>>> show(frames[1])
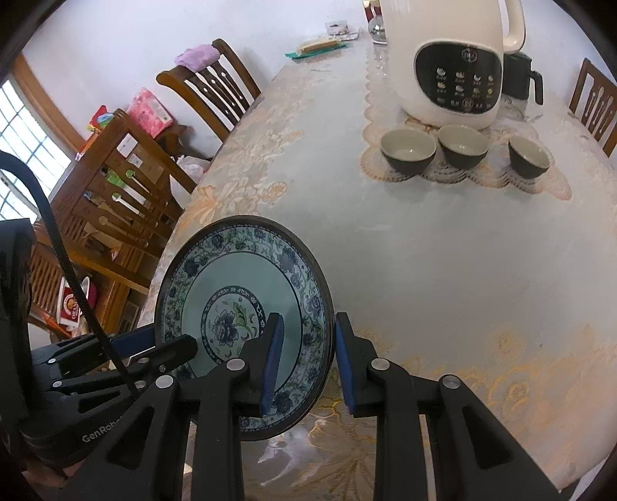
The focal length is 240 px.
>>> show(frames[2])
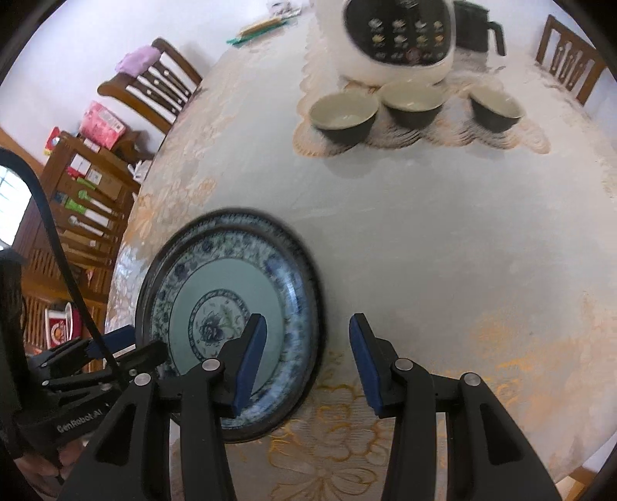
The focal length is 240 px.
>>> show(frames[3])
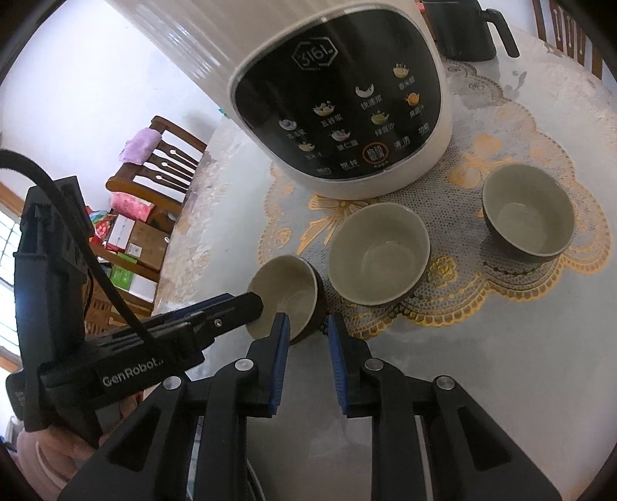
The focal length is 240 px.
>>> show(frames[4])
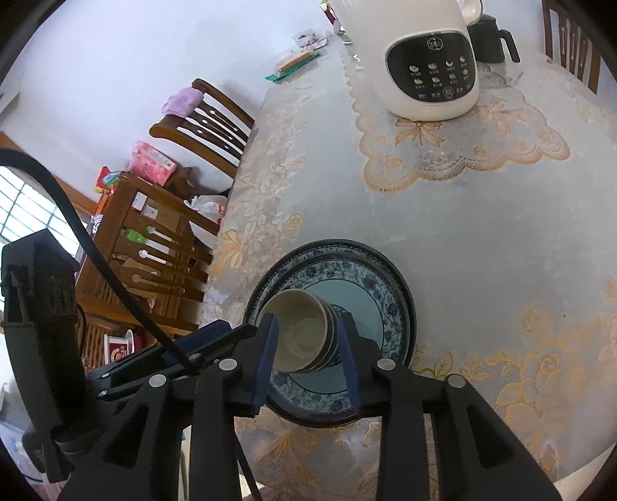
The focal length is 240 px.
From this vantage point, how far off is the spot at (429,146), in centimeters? 24.1
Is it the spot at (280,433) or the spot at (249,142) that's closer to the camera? spot at (280,433)
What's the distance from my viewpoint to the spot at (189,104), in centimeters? 70.3
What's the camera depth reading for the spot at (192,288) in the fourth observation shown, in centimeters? 63.3
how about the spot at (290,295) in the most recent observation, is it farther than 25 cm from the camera No
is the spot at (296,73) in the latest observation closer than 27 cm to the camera No
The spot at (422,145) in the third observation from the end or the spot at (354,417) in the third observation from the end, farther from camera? spot at (422,145) in the third observation from the end
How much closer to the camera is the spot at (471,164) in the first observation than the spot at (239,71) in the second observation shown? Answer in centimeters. 15.9
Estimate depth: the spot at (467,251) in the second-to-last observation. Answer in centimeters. 12.3
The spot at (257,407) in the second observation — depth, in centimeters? 11.6
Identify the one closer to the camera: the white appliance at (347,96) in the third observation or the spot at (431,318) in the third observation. white appliance at (347,96) in the third observation
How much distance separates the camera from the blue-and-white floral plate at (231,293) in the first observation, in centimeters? 15.5
